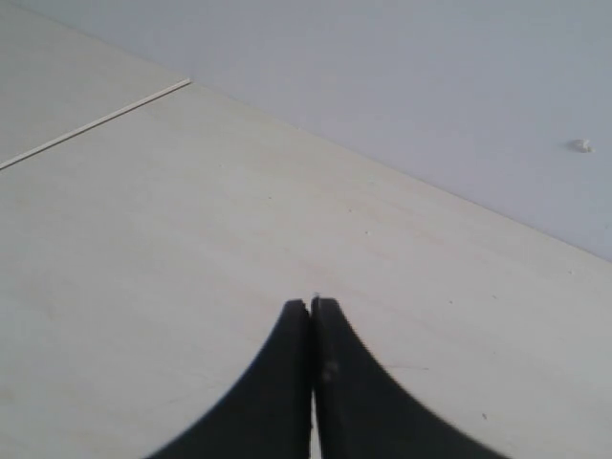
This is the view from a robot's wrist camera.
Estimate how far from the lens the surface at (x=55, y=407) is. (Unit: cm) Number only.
27
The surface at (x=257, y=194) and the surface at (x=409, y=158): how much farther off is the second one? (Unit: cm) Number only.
13
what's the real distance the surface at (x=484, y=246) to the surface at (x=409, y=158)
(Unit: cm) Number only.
15
